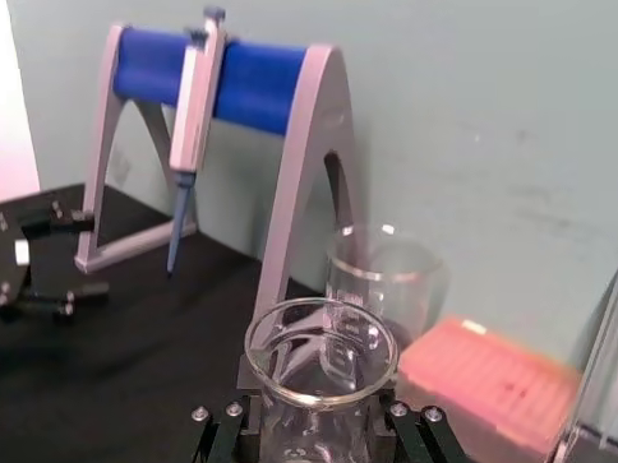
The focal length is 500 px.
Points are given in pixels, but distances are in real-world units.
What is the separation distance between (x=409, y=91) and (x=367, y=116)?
0.164 ft

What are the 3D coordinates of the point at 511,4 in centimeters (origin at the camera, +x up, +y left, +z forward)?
(16.2, -14.4, 35.4)

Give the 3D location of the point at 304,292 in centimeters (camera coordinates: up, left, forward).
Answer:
(-6.8, 0.5, 56.8)

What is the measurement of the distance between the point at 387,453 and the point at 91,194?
0.506 metres

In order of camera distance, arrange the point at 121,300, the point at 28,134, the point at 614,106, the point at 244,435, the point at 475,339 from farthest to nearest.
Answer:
the point at 28,134 → the point at 121,300 → the point at 475,339 → the point at 614,106 → the point at 244,435

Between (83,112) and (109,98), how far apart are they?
1.150 feet

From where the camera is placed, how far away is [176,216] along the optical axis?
17.74 inches

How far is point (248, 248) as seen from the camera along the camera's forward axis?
2.102 feet

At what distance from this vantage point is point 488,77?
0.381m

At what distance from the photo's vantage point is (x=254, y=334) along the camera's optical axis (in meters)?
0.157

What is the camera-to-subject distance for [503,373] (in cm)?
38.8

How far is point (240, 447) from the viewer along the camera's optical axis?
0.135 metres

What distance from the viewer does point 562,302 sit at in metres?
0.399

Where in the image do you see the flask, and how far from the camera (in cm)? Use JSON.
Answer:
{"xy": [321, 350], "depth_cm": 16.8}

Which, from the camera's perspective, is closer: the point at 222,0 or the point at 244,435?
the point at 244,435

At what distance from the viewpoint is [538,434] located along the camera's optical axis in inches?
13.35

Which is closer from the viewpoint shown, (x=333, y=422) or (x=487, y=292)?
(x=333, y=422)

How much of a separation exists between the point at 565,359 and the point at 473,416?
0.339ft
